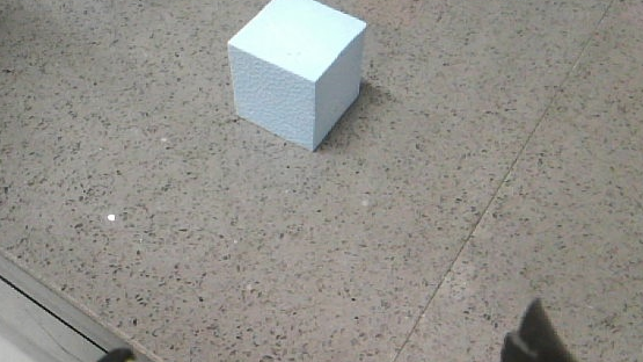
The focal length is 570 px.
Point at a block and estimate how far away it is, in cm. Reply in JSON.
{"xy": [296, 57], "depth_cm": 32.0}
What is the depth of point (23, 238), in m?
0.321
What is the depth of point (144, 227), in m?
0.327
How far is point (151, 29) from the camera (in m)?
0.417
